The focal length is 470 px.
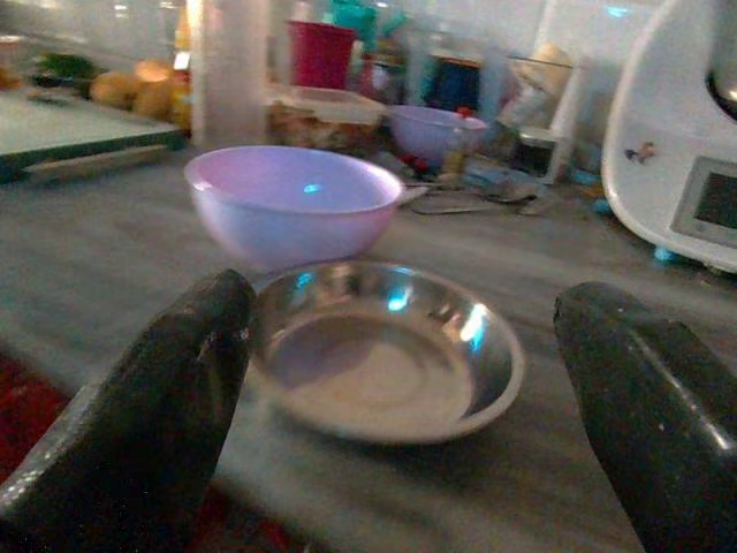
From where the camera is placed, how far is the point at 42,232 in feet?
1.102

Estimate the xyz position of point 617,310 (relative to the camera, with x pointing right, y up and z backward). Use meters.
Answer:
(0.043, -0.007, -0.080)

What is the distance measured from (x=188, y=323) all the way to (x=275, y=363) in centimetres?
16.2

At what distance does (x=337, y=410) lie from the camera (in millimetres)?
205

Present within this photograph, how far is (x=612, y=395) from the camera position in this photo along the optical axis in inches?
2.95

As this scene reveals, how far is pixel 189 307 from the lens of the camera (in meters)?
0.076

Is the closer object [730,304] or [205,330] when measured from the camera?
[205,330]

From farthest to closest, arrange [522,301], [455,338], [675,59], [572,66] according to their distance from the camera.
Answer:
[572,66] > [675,59] > [522,301] > [455,338]

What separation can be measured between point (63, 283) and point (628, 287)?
415 mm

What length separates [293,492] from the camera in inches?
7.03

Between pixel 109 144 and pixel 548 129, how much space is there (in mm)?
547

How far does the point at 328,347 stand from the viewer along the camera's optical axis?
0.244 metres

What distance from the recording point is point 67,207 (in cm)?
38.0

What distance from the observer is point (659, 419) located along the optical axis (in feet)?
0.212

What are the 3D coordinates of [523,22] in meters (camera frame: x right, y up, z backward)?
(0.226, 0.357, -0.674)

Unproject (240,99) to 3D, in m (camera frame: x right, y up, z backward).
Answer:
(-0.143, 0.190, -0.523)

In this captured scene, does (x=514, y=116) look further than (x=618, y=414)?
Yes

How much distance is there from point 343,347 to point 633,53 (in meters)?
0.456

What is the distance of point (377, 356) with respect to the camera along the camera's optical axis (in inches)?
9.54

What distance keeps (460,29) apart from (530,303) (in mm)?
533

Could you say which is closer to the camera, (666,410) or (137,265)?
(666,410)

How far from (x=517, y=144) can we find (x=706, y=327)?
0.362 m

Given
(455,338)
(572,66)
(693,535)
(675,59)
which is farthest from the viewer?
(572,66)
